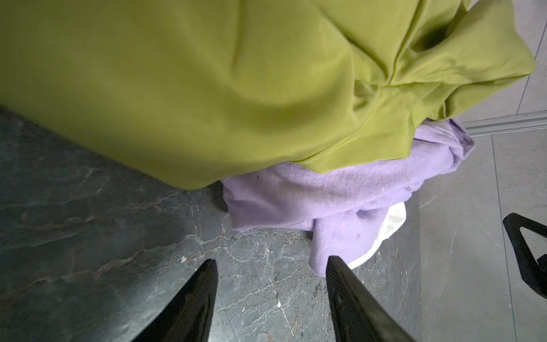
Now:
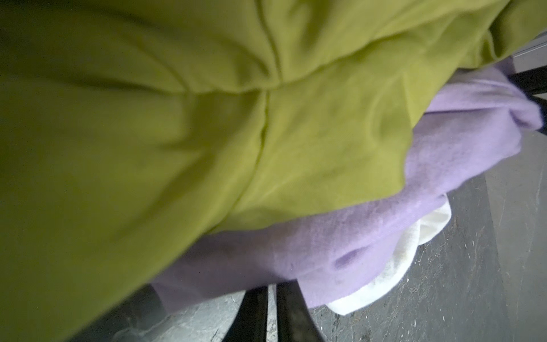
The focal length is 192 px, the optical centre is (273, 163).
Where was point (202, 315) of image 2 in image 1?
[238, 246]
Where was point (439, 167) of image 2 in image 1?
[414, 171]
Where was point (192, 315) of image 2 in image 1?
[232, 243]
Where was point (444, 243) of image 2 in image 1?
[389, 264]
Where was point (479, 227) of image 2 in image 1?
[412, 262]
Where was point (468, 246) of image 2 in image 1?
[403, 273]
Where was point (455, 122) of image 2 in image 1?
[425, 148]
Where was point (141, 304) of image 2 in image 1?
[204, 220]
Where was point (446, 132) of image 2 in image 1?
[420, 152]
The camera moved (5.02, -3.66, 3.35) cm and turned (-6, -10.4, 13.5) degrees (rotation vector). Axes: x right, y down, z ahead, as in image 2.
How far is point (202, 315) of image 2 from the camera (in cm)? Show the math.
In image 1: (238, 246)
Lens distortion: small, but non-square pixels can throw off triangulation
Depth by eye ≈ 10.4 cm
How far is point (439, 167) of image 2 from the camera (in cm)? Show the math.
In image 1: (414, 171)
Lens distortion: small
Corrected for the turn = (414, 171) rotated by (6, 10.4, -13.5) degrees = (473, 107)
Disparity in y = 107 - 167 = -60 px
Pixels from centre = 107 - 163 = -56 px
Depth = (focal length · move down - pixels from centre · move ahead) / disparity = (192 · (-3.66) - (-56) · 3.35) / (-60) = (-702.72 - (-187.6)) / (-60) = -515.12 / (-60) = 8.6 cm
